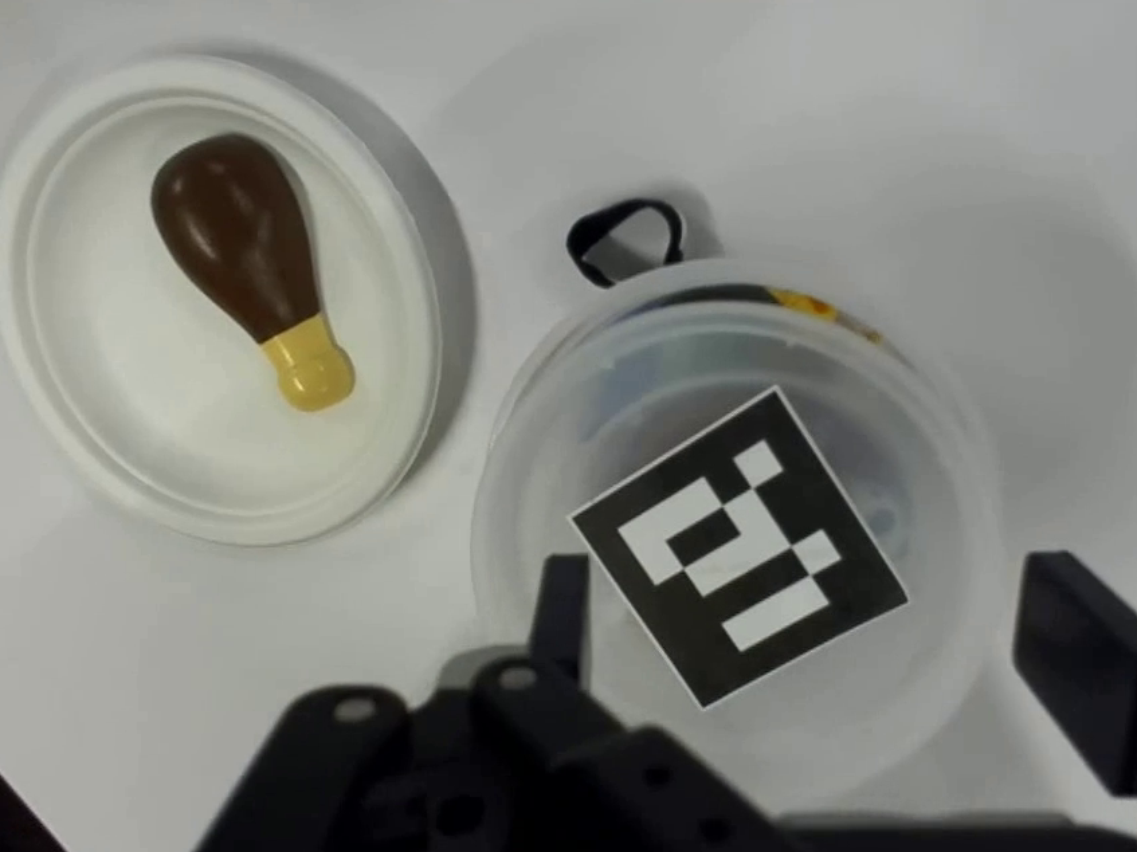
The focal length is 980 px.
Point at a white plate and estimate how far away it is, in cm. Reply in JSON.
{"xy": [253, 472], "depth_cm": 33.1}
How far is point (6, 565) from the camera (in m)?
0.38
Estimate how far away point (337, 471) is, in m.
0.32
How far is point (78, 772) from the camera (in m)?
0.40
